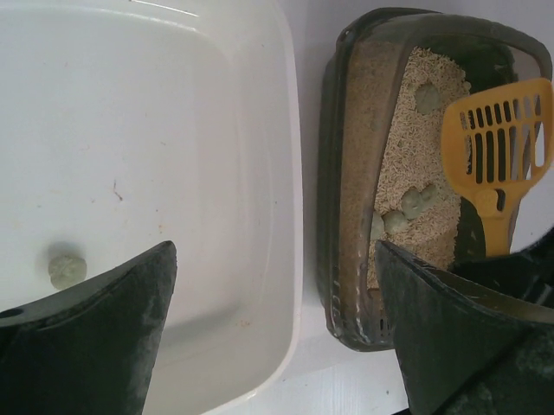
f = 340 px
Compared with the spot now at the image centre, does the handle slip out of the picture earlier or later when the camera turns left?
=> Earlier
If the handle slid straight toward the gripper, which way would it move across this image, left or right?
=> Left
